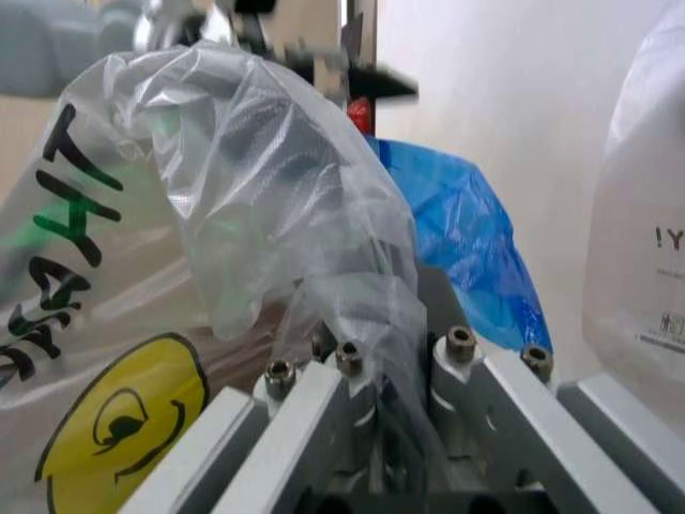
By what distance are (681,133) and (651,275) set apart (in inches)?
3.72

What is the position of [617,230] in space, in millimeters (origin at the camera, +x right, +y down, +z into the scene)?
(269, -20, 330)

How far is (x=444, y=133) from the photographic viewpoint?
2.080 feet

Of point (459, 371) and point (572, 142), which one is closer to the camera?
point (459, 371)

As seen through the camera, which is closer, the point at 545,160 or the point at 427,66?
the point at 545,160

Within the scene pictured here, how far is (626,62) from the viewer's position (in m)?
0.344

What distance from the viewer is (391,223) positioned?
11.6 centimetres

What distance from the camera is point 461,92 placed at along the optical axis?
1.909 ft

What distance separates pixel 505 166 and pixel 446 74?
0.631 feet

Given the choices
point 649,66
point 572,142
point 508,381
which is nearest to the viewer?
point 508,381

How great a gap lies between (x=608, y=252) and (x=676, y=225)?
2.06 inches

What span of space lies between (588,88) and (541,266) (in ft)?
0.548

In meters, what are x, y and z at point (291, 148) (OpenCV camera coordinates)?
(-0.016, -0.028, 0.118)

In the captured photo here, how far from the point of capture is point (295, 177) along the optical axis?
0.118 meters

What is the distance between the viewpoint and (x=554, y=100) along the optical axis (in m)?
0.421

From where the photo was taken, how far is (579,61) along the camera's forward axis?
388 mm

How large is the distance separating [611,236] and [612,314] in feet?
0.196

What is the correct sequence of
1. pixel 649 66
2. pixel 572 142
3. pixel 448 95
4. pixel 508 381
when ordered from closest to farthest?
1. pixel 508 381
2. pixel 649 66
3. pixel 572 142
4. pixel 448 95

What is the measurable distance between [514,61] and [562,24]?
74 millimetres

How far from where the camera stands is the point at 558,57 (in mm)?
413

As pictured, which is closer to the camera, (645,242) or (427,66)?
(645,242)

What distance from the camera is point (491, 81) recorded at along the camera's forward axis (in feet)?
1.697

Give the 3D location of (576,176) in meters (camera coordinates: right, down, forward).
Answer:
(0.278, -0.072, 0.401)
